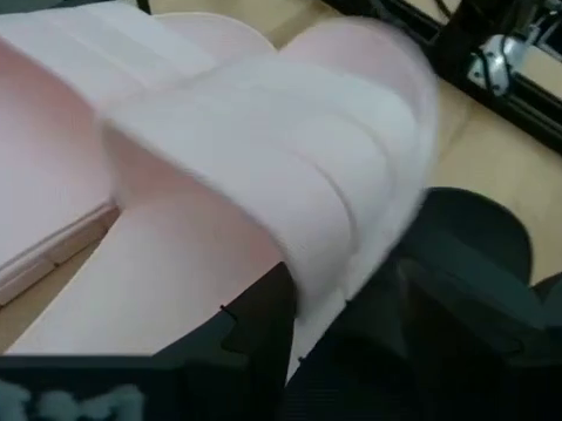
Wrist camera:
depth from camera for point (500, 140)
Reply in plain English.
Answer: Looks like 46.8 centimeters.
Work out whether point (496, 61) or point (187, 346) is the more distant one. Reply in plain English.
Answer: Point (496, 61) is deeper.
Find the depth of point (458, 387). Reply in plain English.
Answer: Approximately 6.9 centimeters.
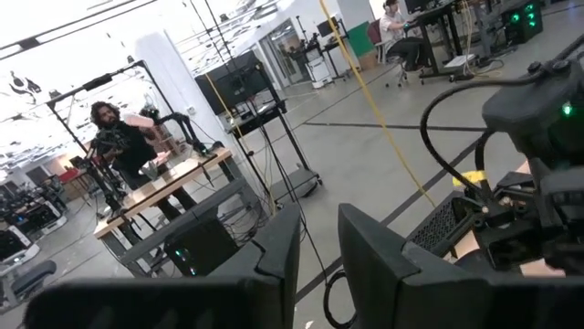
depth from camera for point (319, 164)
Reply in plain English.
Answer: Looks like 370.4 centimeters.
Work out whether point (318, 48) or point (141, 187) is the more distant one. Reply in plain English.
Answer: Point (318, 48) is deeper.
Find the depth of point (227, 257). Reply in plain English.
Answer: Approximately 255.1 centimeters.
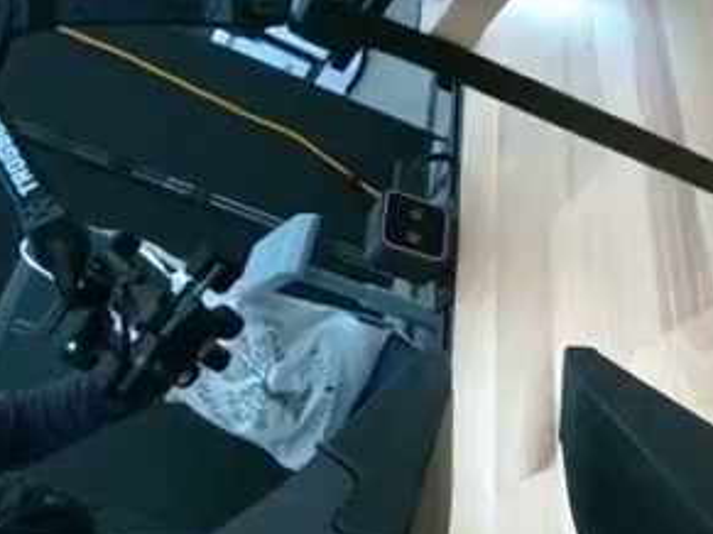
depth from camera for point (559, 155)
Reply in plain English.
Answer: Looks like 42.8 centimeters.
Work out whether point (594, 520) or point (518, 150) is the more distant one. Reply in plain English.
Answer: Point (518, 150) is deeper.
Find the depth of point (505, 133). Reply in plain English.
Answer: Approximately 49.7 centimeters.
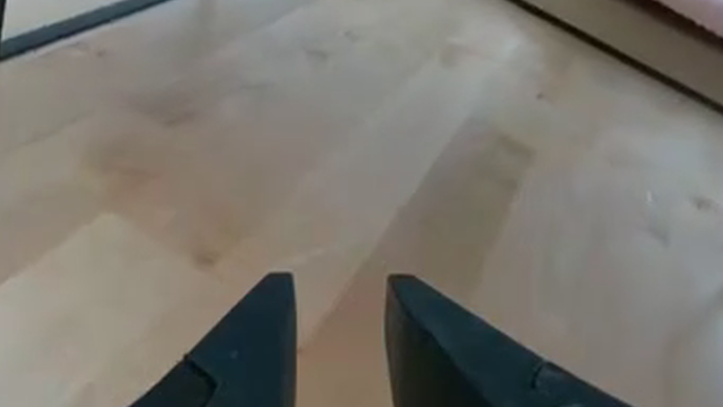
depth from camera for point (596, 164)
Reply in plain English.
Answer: Looks like 47.8 centimeters.
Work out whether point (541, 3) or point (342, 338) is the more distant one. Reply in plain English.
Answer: Point (342, 338) is deeper.
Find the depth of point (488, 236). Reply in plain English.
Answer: Approximately 36.2 centimeters.
